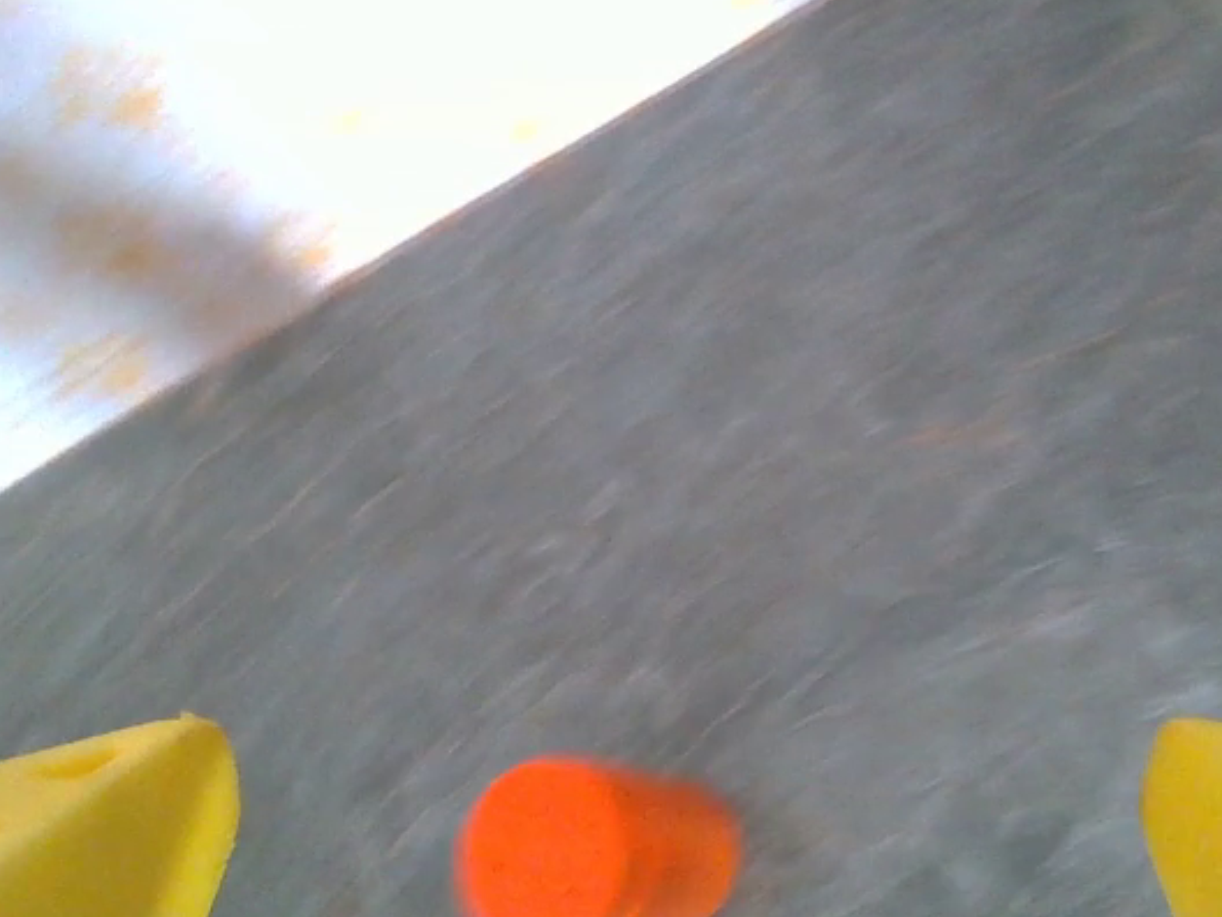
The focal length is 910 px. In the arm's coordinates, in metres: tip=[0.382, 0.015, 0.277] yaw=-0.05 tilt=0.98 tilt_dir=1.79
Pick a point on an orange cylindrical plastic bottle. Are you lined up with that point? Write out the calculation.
Orange cylindrical plastic bottle: pixel (586, 857)
Going straight down, the gripper lands at: (963, 849)
Gap right in the picture ≈ -0.090 m
Gap up in the picture ≈ -0.003 m
Picture right, in the arm's axes = (cos(yaw), sin(yaw)) = (cos(-0.05), sin(-0.05)) = (0.999, -0.050)
Picture up, in the arm's axes = (-sin(yaw), cos(yaw)) = (0.050, 0.999)
Move = gap right × picture right + gap up × picture up = -0.090 × (0.999, -0.050) + (-0.003) × (0.050, 0.999) = (-0.090, 0.002) m
New position = tip + move = (0.382, 0.015) + (-0.090, 0.002) = (0.292, 0.017) m
Distance to move = √((-0.090)² + 0.002²) = 0.090 m
Lined up (within 0.02 m)? 0.090 ≥ 0.02, so no
